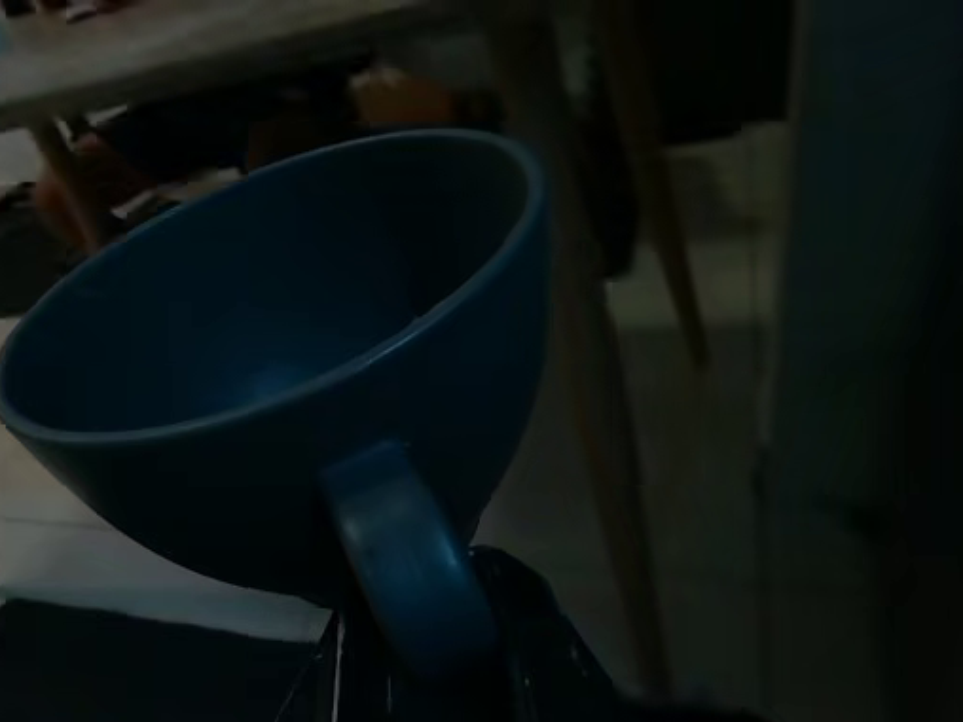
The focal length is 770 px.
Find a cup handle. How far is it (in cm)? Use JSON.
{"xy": [404, 554], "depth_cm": 7.8}
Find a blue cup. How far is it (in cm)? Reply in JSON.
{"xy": [372, 298], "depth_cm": 17.4}
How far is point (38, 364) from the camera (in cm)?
13.9
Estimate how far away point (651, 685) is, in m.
0.800
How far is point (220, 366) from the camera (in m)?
0.175
